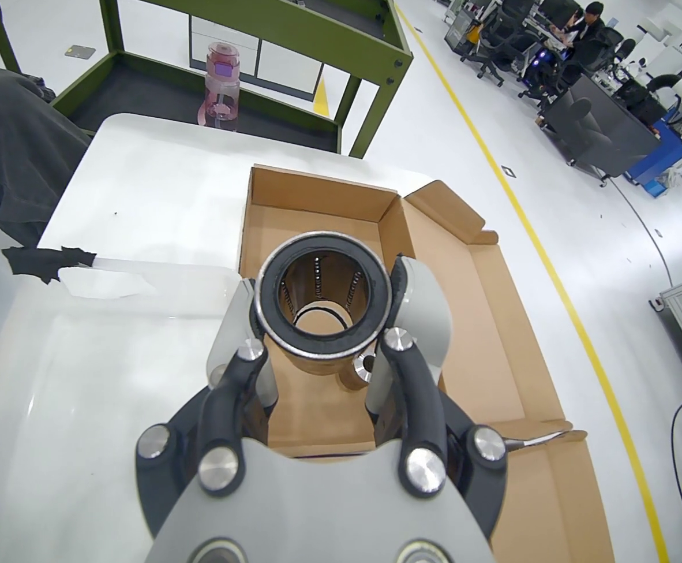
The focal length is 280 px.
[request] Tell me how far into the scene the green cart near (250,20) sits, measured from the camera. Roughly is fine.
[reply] About 37 cm from the camera.
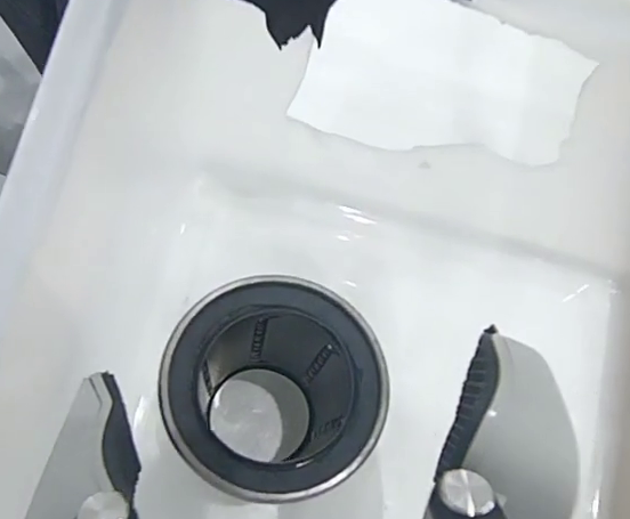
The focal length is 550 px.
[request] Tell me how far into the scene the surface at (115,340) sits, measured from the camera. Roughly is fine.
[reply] About 19 cm from the camera.
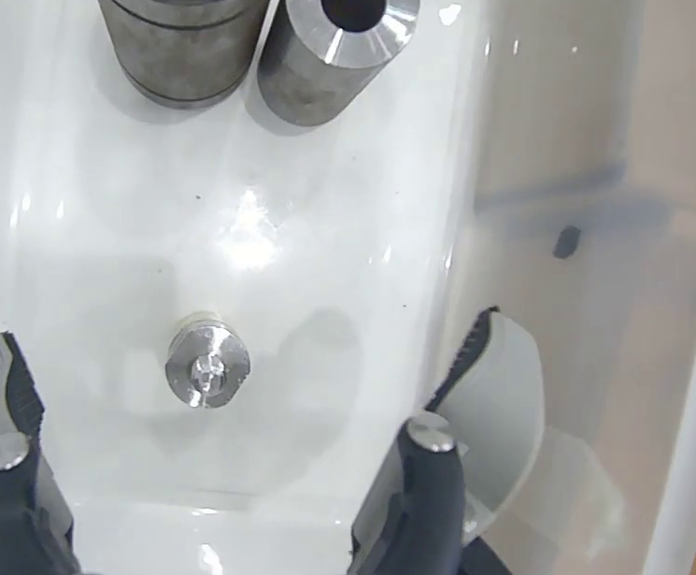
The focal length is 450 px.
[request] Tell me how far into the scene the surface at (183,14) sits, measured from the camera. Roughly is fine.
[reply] About 10 cm from the camera.
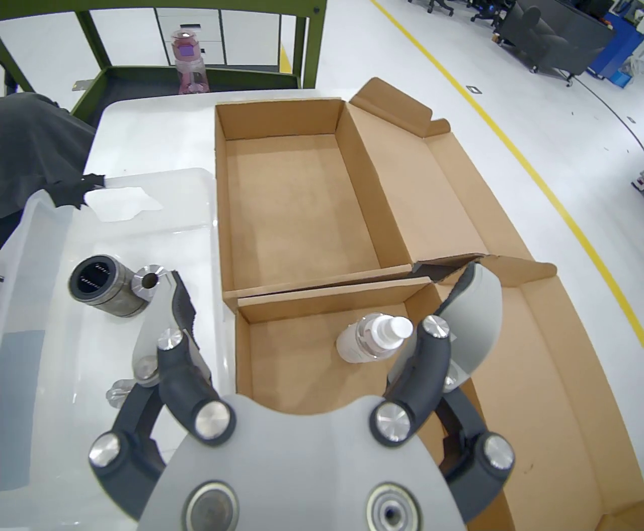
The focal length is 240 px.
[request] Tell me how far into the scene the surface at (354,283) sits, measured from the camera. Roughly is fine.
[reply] About 27 cm from the camera.
